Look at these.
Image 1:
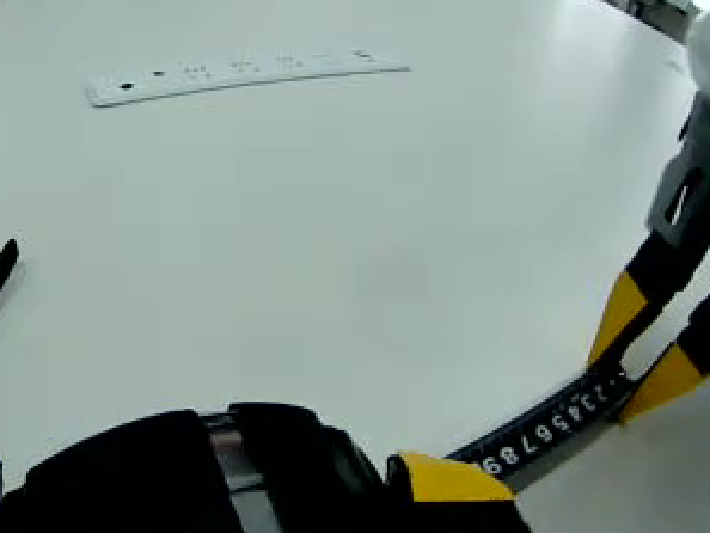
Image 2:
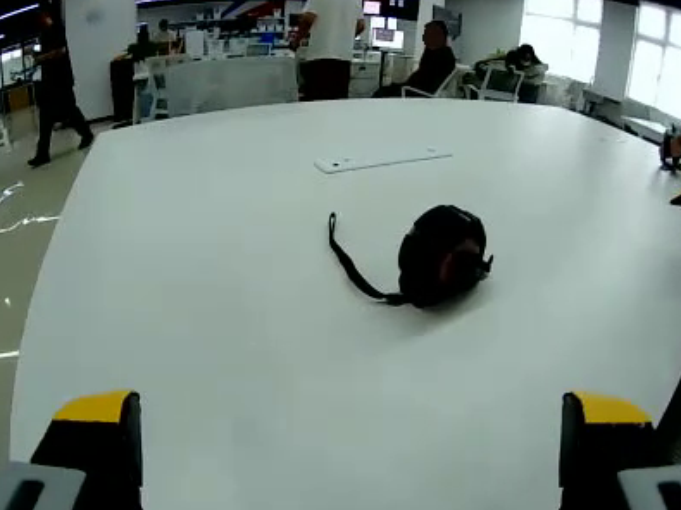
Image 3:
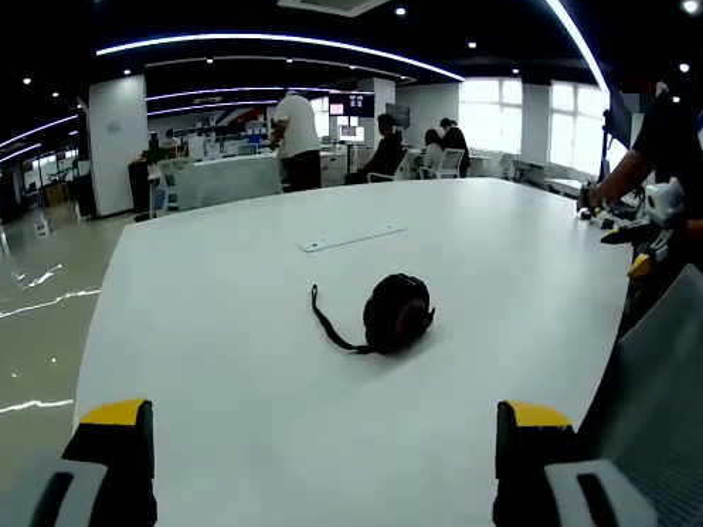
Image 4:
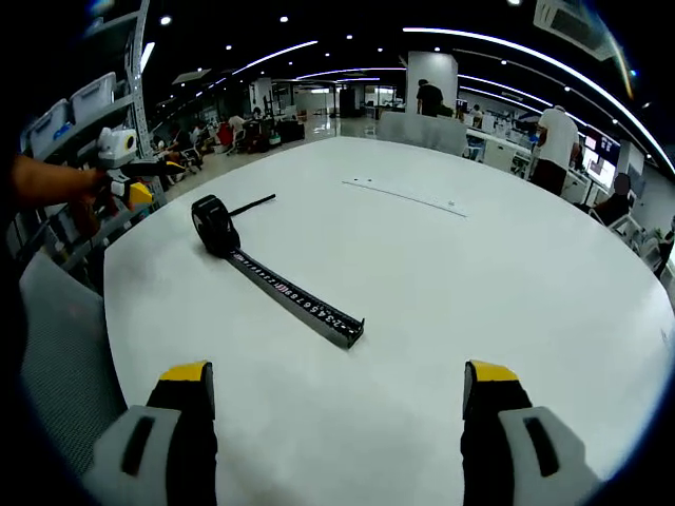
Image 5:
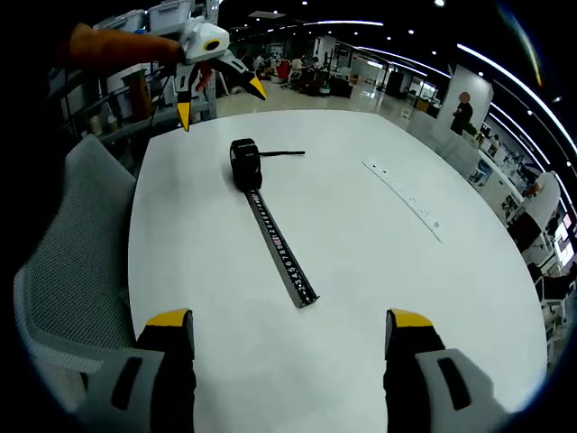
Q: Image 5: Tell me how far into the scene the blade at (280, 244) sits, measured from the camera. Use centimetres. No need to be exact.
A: About 28 cm.
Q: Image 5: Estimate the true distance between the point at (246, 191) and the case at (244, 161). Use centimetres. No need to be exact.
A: Approximately 6 cm.
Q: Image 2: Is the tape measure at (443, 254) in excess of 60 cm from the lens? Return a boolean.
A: False
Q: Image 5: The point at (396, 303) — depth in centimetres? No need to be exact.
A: It's roughly 24 cm from the lens.
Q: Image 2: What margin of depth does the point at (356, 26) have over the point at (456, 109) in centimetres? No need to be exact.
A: Looks like 144 cm.
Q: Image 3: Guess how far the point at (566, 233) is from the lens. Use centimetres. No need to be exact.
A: It's roughly 89 cm from the lens.
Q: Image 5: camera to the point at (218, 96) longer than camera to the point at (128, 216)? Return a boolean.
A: True
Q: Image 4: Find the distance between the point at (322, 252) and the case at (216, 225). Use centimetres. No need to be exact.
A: Looks like 16 cm.
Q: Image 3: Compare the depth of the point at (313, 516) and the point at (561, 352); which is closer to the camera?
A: That would be the point at (313, 516).
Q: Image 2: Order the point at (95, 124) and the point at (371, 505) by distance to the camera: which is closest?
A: The point at (371, 505), I think.
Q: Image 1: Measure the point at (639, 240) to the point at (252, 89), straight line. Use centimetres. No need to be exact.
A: Somewhere around 31 cm.
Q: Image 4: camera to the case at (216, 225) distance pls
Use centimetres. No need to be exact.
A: Its depth is about 28 cm.
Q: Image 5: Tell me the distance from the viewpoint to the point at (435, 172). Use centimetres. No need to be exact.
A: 56 cm or so.
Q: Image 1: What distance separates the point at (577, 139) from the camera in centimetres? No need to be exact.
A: That's 43 cm.
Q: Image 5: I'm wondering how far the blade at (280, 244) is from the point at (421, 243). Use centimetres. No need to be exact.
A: Around 29 cm, point to point.
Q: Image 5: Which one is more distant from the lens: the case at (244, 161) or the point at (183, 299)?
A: The case at (244, 161) is farther.
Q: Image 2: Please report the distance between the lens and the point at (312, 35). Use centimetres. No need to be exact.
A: It's roughly 272 cm from the lens.
